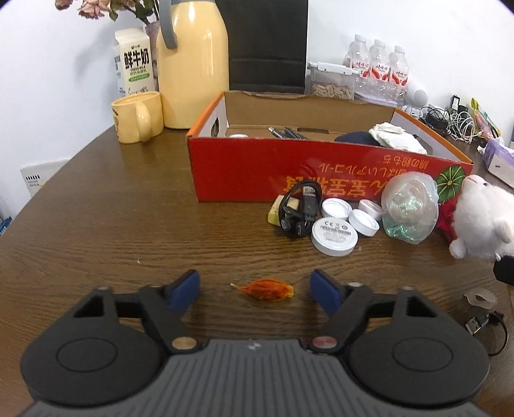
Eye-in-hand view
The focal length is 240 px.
Q1. Where is the orange wrapper located with respect to the camera? Answer as x, y, z in inches, with axes x right, y down, z forward.
A1. 0.3, 2.0, 6.0

